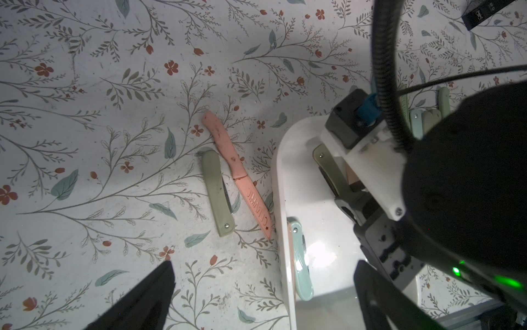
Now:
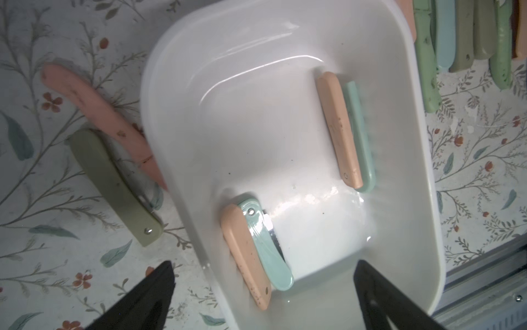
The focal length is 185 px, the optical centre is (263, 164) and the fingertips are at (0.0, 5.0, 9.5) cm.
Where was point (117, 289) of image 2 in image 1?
[187, 267]
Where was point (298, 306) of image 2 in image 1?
[313, 319]
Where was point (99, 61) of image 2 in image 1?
[230, 116]
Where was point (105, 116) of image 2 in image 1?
[228, 146]
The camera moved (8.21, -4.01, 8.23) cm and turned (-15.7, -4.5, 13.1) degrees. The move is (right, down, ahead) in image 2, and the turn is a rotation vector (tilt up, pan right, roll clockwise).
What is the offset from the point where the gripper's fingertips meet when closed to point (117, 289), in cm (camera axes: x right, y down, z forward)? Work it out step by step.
Match in image 1: (187, 267)
Lens distortion: small
Corrected for the turn = (187, 267) rotated by (15.7, 4.5, -13.1) degrees = (227, 218)
Disparity in x = 227 - 117 = 110 px
Pixels from centre = 227 - 263 = -36 px
Depth = (focal length × move right - pixels from centre × move ahead) / disparity = (185 × 8.21 - (-36) × 8.23) / 110 = (1518.85 - (-296.28)) / 110 = 1815.13 / 110 = 16.5 cm
Right of the camera ≈ -13.0 cm
Down from the camera ≈ 10.5 cm
From the fingertips = (right, down, depth) - fingertips = (-13.0, 10.5, 16.5) - (0.0, 5.0, 9.5) = (-13.0, 5.5, 7.0) cm
Would the fingertips close on that exact spot? no
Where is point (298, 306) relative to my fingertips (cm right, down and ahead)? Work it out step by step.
Match in image 1: (313, 319)
Lens distortion: small
Corrected for the turn = (313, 319) rotated by (15.7, 4.5, -13.1) degrees = (344, 237)
Disparity in y = 237 - 306 = -69 px
Pixels from centre = 237 - 164 = 73 px
Depth = (focal length × move down - pixels from centre × move ahead) / disparity = (185 × (-4.01) - 73 × 8.23) / (-69) = (-741.85 - 600.79) / (-69) = -1342.64 / (-69) = 19.5 cm
Right of the camera ≈ 3.7 cm
Down from the camera ≈ 14.1 cm
From the fingertips = (right, down, depth) - fingertips = (3.7, 14.1, 19.5) - (0.0, 5.0, 9.5) = (3.7, 9.1, 10.0) cm
Would the fingertips close on that exact spot? no
